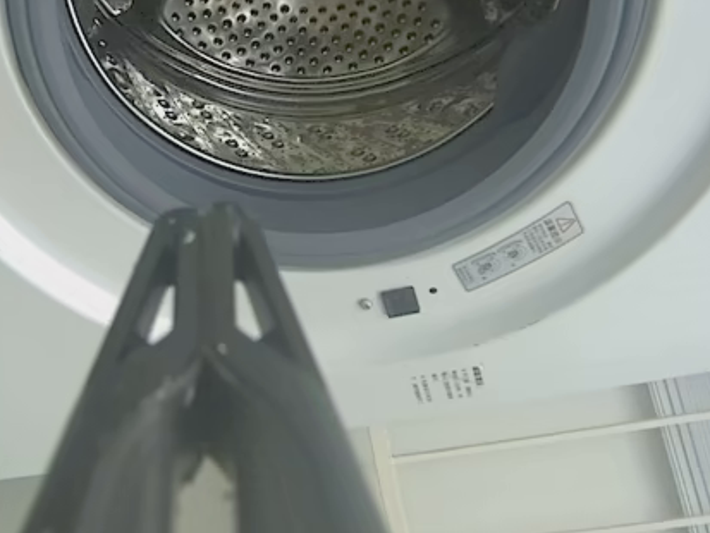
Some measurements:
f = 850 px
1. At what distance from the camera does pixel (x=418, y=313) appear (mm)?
586 millimeters
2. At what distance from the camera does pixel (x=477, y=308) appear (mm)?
584 millimeters
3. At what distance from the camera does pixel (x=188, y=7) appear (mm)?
820 millimeters
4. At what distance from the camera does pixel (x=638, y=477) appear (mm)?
1785 millimeters
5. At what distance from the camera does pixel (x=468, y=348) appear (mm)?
586 millimeters
